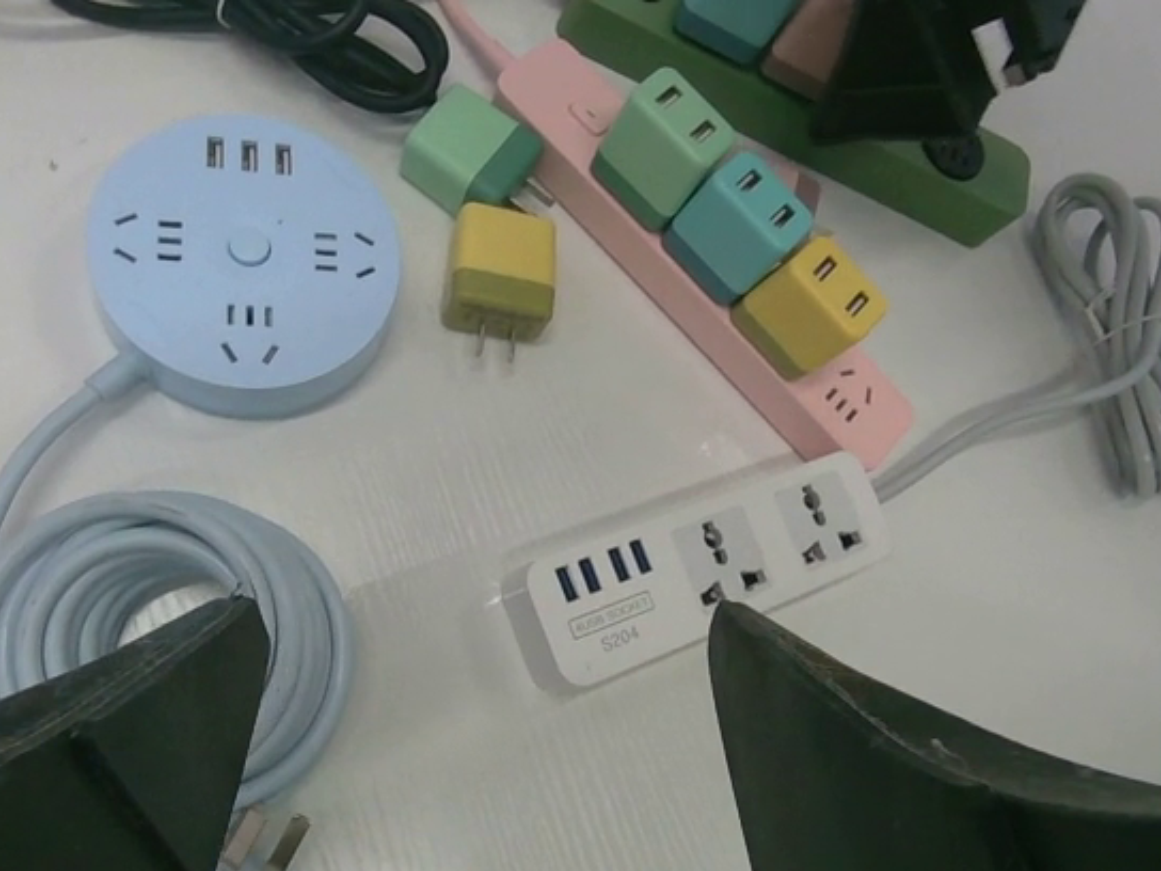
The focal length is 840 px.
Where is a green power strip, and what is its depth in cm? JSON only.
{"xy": [632, 37], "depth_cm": 37.5}
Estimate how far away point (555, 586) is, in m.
0.297
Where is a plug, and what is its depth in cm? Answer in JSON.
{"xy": [664, 144], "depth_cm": 30.3}
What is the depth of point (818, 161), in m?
0.408
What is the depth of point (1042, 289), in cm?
44.1
